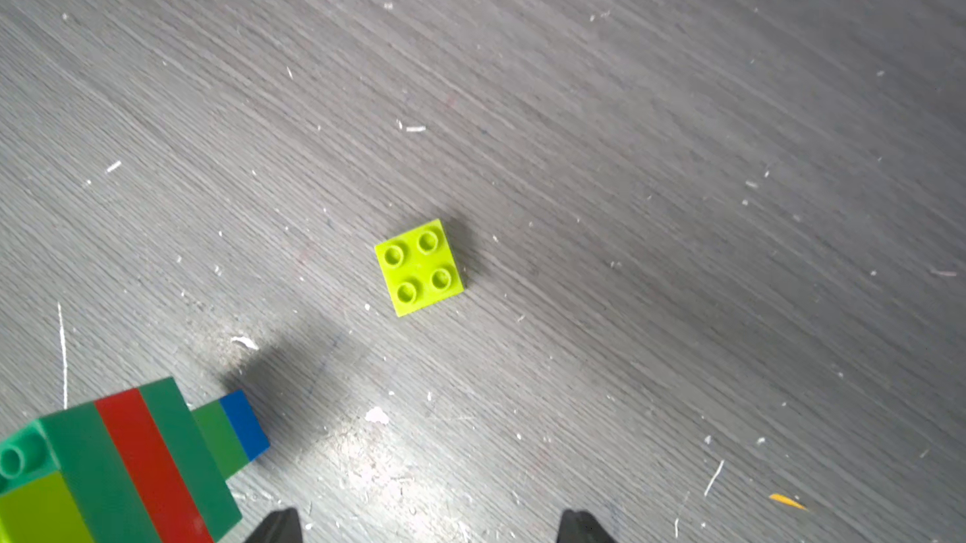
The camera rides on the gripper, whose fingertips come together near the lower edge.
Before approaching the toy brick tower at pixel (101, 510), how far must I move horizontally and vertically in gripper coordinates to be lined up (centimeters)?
Left: 10.2 centimeters, down: 2.9 centimeters.
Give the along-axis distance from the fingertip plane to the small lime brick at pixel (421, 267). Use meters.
About 0.113 meters.
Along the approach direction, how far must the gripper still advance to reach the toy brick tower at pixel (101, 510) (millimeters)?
About 26 millimeters.
